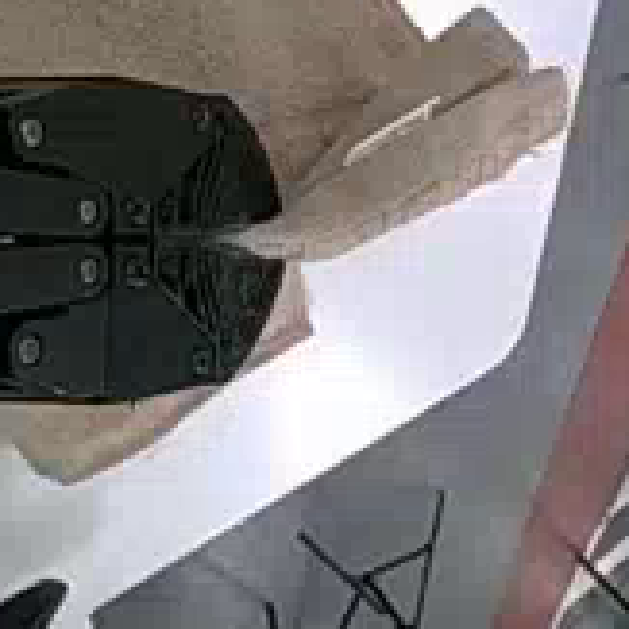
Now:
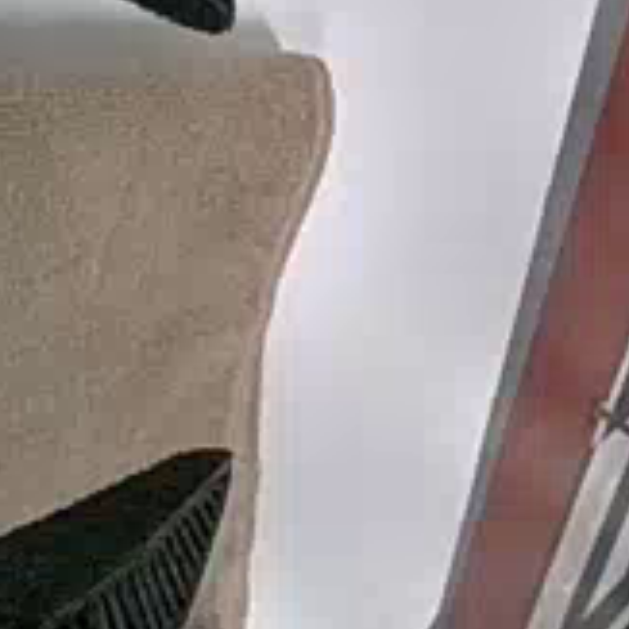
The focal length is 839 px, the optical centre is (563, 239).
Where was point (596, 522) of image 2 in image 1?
out of view
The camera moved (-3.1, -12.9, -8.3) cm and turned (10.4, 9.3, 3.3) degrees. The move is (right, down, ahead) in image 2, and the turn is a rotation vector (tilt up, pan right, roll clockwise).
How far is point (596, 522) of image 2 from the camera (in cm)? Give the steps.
In image 1: out of view, so can't triangulate
Depth ≈ 465.0 cm
